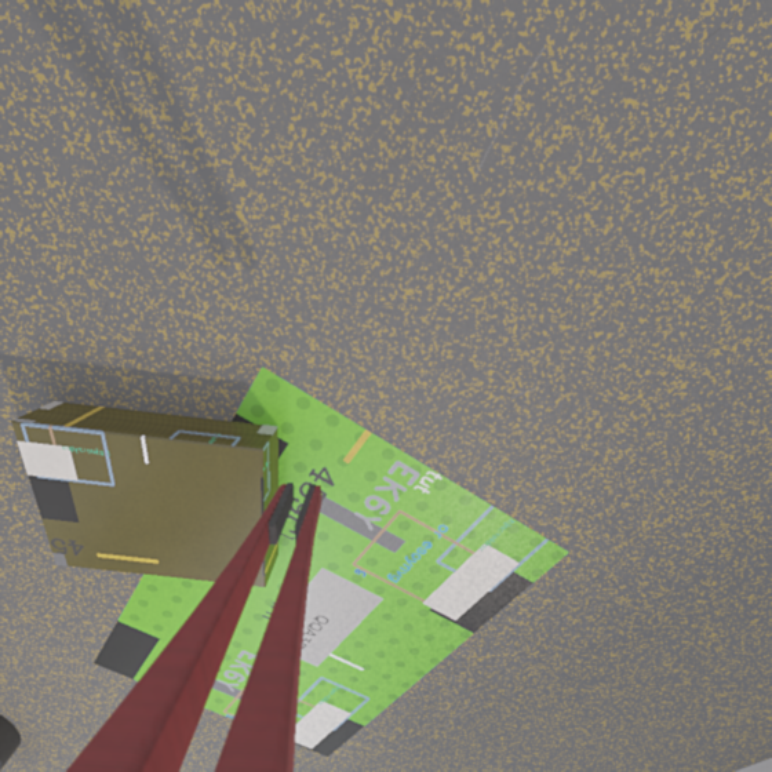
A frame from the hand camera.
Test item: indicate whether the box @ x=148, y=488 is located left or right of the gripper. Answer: left
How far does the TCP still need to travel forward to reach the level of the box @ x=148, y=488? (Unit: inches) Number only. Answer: 1.7
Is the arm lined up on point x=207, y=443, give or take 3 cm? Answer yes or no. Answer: no
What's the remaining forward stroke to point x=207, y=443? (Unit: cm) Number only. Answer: 4.3
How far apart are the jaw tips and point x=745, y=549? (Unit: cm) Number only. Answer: 27.2
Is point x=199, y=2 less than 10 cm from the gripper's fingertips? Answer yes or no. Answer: no
